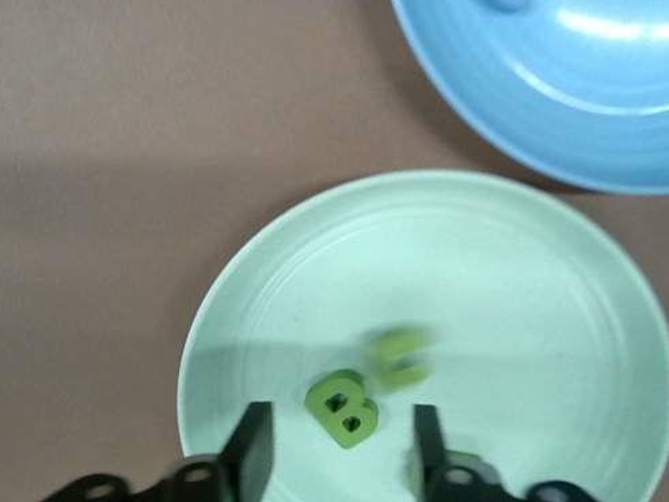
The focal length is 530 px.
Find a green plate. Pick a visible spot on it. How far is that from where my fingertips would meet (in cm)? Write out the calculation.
Where the fingertips would meet: pixel (341, 447), depth ~ 16.4 cm
Green plate: pixel (552, 381), depth ~ 22.6 cm
Ahead = object depth - fingertip depth = 22.6 - 16.4 = 6.2 cm
Right of the fingertips ~ 8.7 cm
Down from the fingertips ~ -0.5 cm
Total distance = sqrt(ahead**2 + right**2 + down**2) = sqrt(6.2**2 + 8.7**2 + (-0.5)**2) = 10.7 cm
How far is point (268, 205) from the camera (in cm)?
21.8
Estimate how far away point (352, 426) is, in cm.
22.8
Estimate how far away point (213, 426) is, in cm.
21.9
